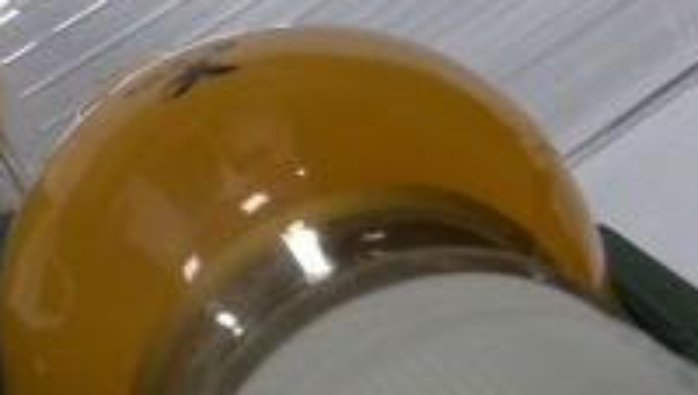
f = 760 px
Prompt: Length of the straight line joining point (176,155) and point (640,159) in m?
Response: Somewhere around 0.213m.

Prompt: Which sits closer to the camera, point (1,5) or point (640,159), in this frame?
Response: It looks like point (1,5) is nearer.

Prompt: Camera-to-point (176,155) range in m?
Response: It's about 0.078m away.

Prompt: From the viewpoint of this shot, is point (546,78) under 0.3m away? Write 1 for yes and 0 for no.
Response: 1

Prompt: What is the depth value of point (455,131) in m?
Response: Somewhere near 0.088m.

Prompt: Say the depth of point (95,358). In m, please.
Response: Depth: 0.077m.

